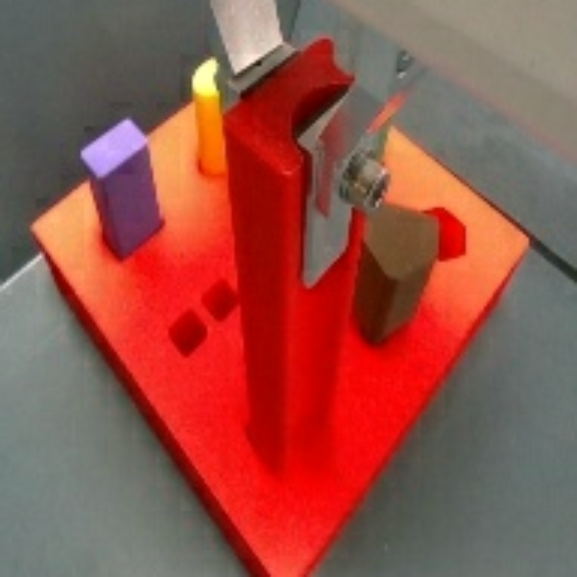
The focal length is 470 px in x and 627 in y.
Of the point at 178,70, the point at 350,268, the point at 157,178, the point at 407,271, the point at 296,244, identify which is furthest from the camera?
the point at 178,70

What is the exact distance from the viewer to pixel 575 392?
1.039ft

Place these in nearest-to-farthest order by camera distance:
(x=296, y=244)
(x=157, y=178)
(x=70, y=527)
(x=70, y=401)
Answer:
1. (x=296, y=244)
2. (x=70, y=527)
3. (x=70, y=401)
4. (x=157, y=178)

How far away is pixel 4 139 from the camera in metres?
0.30

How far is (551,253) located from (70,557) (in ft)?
1.20

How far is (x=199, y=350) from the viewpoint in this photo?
10.12 inches

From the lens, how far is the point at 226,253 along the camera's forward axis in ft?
0.95

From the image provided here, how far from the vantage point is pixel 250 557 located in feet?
0.73

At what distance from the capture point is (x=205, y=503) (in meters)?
0.25

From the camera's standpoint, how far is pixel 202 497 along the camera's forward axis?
0.828ft

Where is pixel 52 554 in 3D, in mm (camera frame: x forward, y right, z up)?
(247, -131, -110)

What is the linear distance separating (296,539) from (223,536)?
0.06m

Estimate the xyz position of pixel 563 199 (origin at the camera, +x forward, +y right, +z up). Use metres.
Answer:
(0.360, 0.205, 0.049)

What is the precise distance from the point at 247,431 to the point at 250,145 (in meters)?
0.14

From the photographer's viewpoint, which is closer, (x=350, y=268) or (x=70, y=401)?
(x=350, y=268)

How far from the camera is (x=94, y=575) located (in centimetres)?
24.4

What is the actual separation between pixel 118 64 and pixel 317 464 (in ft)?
0.87

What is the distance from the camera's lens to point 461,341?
270 millimetres

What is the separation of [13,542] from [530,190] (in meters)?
0.40

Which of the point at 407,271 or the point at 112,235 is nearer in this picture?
the point at 407,271

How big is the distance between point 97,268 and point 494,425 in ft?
0.85

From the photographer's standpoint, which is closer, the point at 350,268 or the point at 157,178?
the point at 350,268

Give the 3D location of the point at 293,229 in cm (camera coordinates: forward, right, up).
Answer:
(13.4, 0.1, 1.2)
